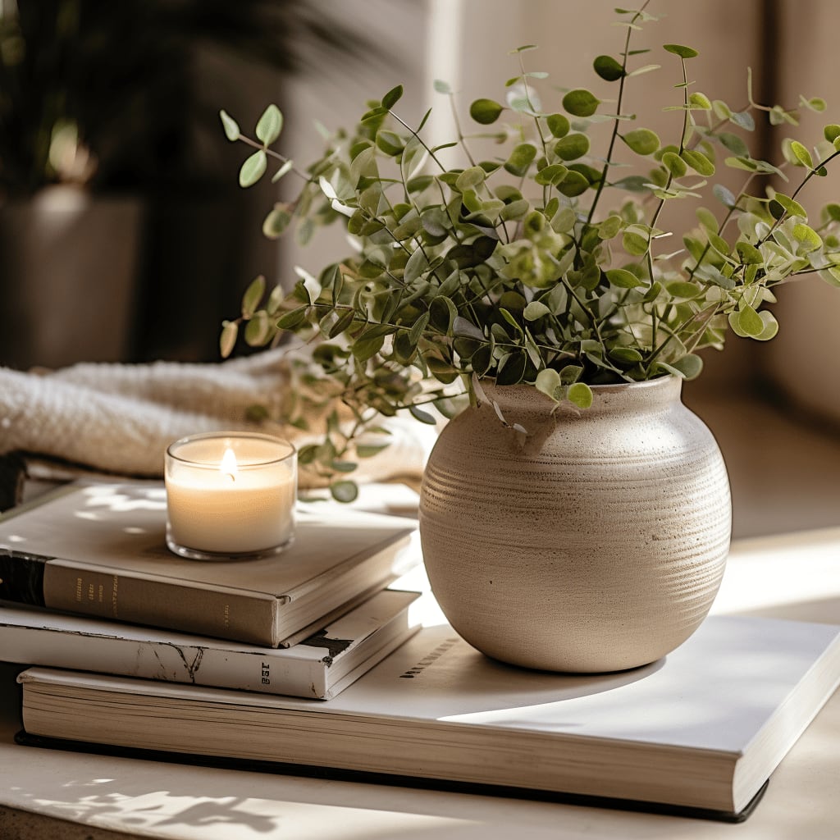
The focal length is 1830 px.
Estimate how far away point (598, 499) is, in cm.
98.6
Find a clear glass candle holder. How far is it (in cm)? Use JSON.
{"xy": [231, 495], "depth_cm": 110.1}
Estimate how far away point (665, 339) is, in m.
1.068
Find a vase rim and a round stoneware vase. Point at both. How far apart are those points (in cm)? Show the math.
Vase rim: pixel (600, 394), depth: about 99.3 cm
Round stoneware vase: pixel (576, 526), depth: about 98.5 cm
Gap across the image: about 7.2 cm
Depth gap = 99.3 - 98.5 = 0.8 cm
Total distance = sqrt(gap across the image^2 + depth gap^2) = sqrt(7.2^2 + 0.8^2) = 7.2 cm
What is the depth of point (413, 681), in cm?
104.8
